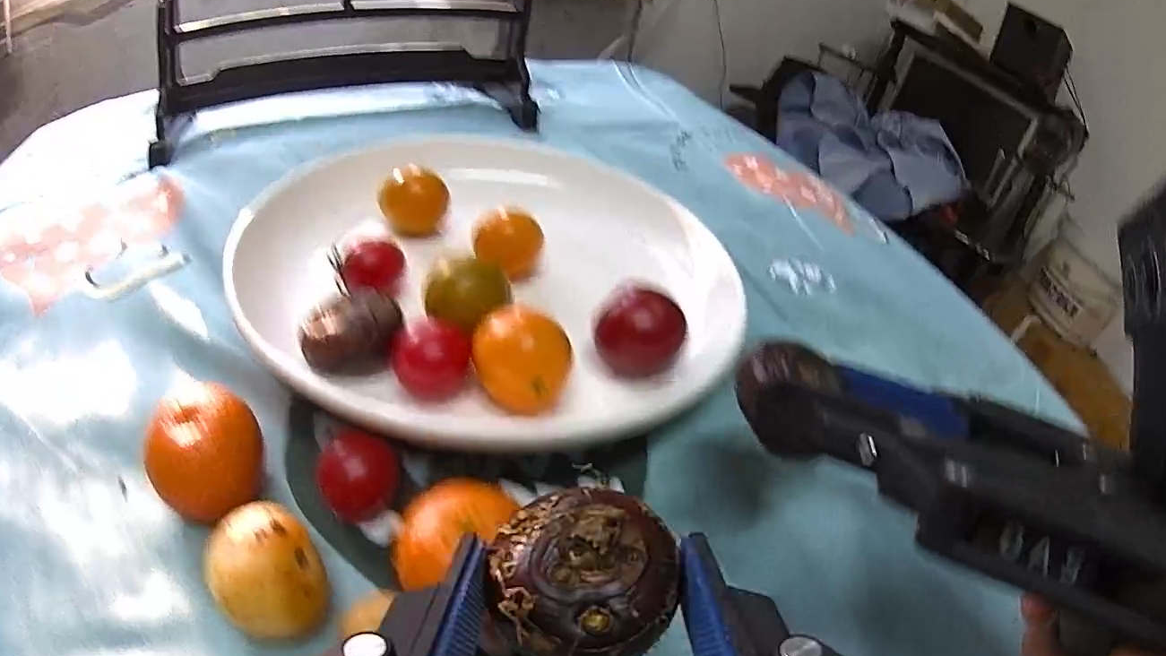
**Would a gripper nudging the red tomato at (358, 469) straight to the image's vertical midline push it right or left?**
Right

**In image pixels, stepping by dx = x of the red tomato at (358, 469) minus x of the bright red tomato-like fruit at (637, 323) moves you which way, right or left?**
Left

